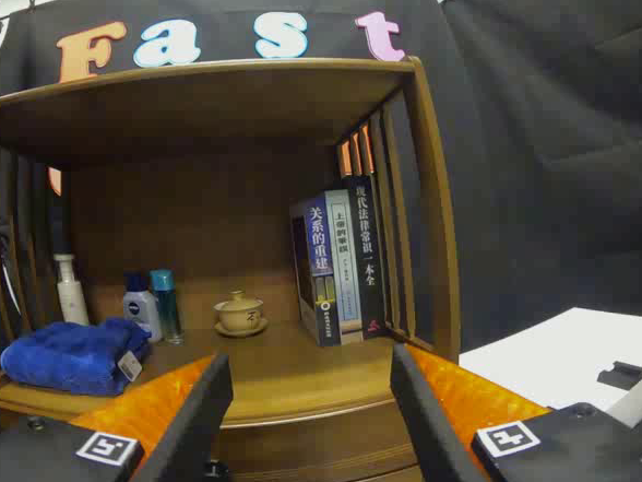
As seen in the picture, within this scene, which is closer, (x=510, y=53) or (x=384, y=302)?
(x=384, y=302)

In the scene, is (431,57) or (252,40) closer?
(252,40)

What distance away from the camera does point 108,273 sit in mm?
617

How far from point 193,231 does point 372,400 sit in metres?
0.484

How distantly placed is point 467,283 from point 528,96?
813mm

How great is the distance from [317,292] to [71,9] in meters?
1.525

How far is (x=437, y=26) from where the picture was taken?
1189 mm

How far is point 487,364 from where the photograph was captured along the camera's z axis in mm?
620

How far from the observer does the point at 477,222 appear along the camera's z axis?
1.182 meters

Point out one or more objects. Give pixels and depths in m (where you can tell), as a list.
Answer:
- lidded tea cup [239, 314]: 0.586 m
- white table [571, 356]: 0.545 m
- countertop [287, 379]: 0.414 m
- dark knob [216, 470]
- folded blue towel [74, 356]: 0.336 m
- white pump bottle [71, 291]: 0.506 m

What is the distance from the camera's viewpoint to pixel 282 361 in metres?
0.480

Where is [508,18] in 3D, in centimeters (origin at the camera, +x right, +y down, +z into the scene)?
(77.2, -99.4, 100.7)

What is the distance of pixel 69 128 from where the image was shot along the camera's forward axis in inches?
14.46

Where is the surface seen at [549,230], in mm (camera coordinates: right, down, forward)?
(790, -25, 1054)

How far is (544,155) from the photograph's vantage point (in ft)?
3.419

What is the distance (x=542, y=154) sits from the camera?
1048 millimetres

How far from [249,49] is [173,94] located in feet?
2.827

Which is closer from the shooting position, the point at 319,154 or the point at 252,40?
the point at 319,154
